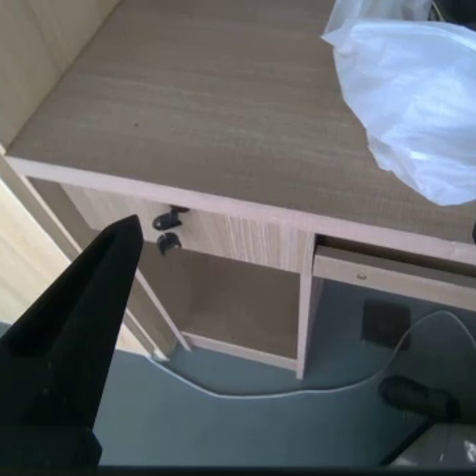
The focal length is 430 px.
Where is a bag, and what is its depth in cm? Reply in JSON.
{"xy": [452, 90], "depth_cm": 32.6}
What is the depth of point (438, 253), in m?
0.384
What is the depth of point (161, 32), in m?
0.539
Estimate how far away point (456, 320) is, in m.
1.069
